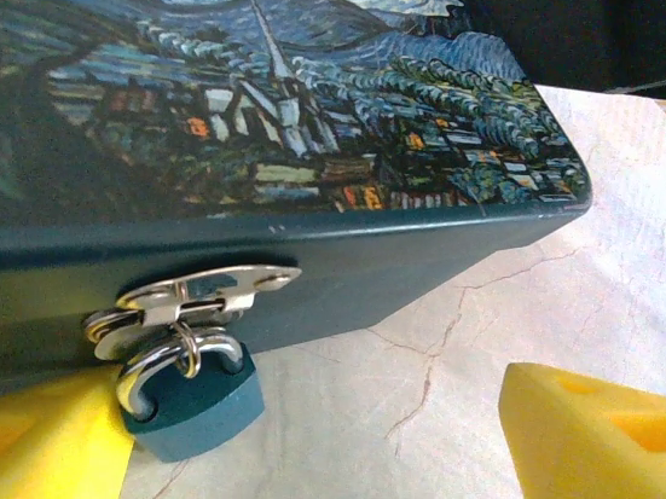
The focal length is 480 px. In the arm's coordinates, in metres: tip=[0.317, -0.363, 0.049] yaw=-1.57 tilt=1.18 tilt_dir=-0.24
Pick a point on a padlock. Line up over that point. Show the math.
Padlock: pixel (195, 404)
Spot straight below the gripper: (255, 425)
Gap right in the picture ≈ -0.023 m
Gap up in the picture ≈ -0.005 m (measured in the arm's xy plane; from this camera angle, the point appears above the landing spot)
Picture right, in the arm's axes = (cos(yaw), sin(yaw)) = (cos(-1.57), sin(-1.57)) = (0.001, -1.000)
Picture up, in the arm's axes = (-sin(yaw), cos(yaw)) = (1.000, 0.001)
Move = gap right * picture right + gap up * picture up = -0.023 * (0.001, -1.000) + (-0.005) * (1.000, 0.001) = (-0.005, 0.023) m
Target = tip + move = (0.317, -0.363) + (-0.005, 0.023) = (0.312, -0.340) m
Distance to move = sqrt((-0.005)^2 + 0.023^2) = 0.024 m
Already lined up (within 0.02 m)? 0.024 >= 0.02, so no
